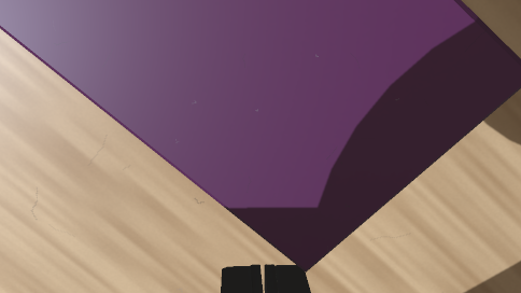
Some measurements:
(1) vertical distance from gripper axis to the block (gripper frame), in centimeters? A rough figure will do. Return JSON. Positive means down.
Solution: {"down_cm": -6}
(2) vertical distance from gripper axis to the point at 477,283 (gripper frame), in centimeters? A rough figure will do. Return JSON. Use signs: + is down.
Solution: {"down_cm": 4}
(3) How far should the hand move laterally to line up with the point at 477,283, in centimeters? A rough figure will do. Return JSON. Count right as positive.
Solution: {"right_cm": 6}
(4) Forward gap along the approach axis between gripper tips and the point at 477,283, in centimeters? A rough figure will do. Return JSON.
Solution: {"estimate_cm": 5}
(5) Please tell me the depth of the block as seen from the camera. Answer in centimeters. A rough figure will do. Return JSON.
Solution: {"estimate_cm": 9}
